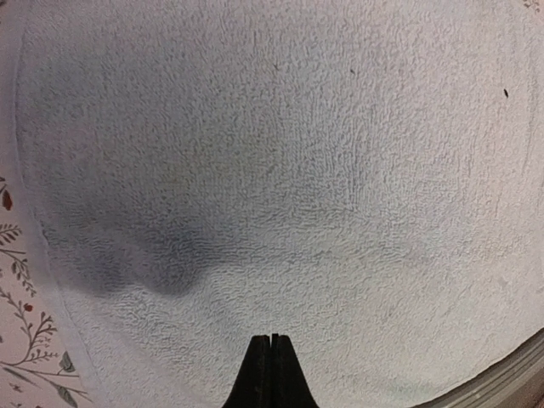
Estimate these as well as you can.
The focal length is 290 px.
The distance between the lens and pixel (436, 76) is 0.12 m.
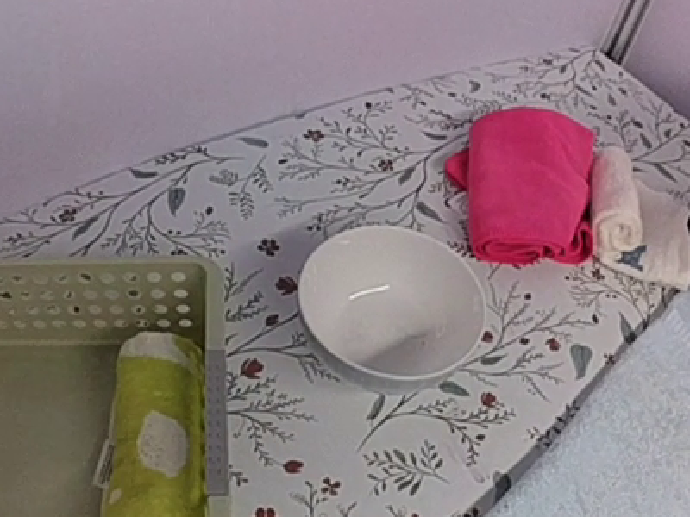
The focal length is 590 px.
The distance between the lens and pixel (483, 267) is 0.47 m.
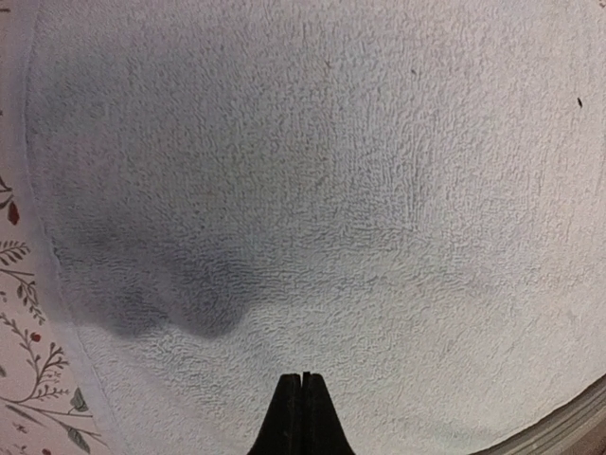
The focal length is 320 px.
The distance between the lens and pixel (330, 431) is 0.06 m.
